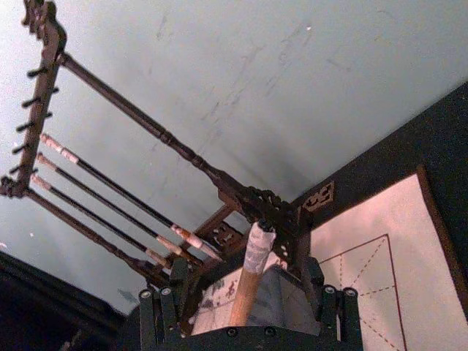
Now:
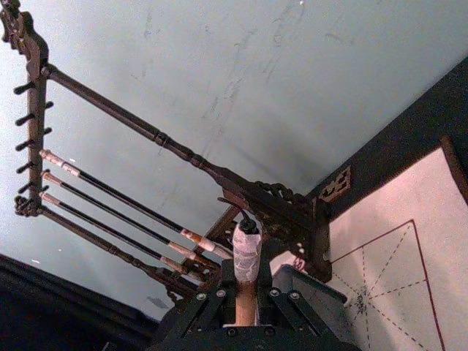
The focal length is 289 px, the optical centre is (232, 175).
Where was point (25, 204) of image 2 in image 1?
[11, 185]
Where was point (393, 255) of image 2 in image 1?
[367, 263]
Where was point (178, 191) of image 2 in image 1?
[166, 187]
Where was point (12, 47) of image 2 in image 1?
[30, 32]
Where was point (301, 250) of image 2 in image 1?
[285, 253]
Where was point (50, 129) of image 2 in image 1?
[51, 114]
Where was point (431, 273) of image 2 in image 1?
[399, 280]
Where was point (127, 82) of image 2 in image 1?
[132, 77]
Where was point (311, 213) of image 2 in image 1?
[296, 220]
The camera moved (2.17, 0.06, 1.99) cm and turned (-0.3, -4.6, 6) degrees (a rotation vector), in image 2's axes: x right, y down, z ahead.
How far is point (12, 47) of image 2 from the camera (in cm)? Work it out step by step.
Same point in image 1: (30, 32)
Lens distortion: small
Corrected for the turn = (30, 32) rotated by (0.3, 4.6, -6) degrees = (49, 57)
Disparity in x = 49 − 12 = 37 px
Pixels from centre = 49 − 232 = -183 px
Depth = (focal length × move right − pixels from centre × move ahead) / disparity = (289 × 2.17 − (-183) × 1.99) / 37 = (627.13 − (-364.17)) / 37 = 991.3 / 37 = 26.8 cm
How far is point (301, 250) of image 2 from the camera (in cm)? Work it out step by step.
Same point in image 1: (285, 253)
Lens distortion: small
Corrected for the turn = (285, 253) rotated by (0.3, 4.6, -6) degrees = (317, 246)
Disparity in x = 317 − 301 = 16 px
Pixels from centre = 317 − 232 = 85 px
Depth = (focal length × move right − pixels from centre × move ahead) / disparity = (289 × 2.17 − 85 × 1.99) / 16 = (627.13 − 169.15) / 16 = 457.98 / 16 = 28.6 cm
